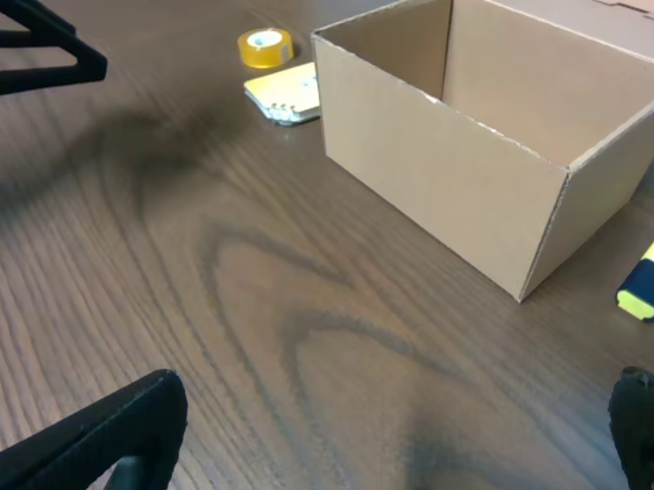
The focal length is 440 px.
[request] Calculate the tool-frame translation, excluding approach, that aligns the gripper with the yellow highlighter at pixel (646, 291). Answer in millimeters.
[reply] 145 millimeters right and 59 millimeters down
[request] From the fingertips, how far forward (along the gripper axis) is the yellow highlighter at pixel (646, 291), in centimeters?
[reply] approximately 14.7 centimeters
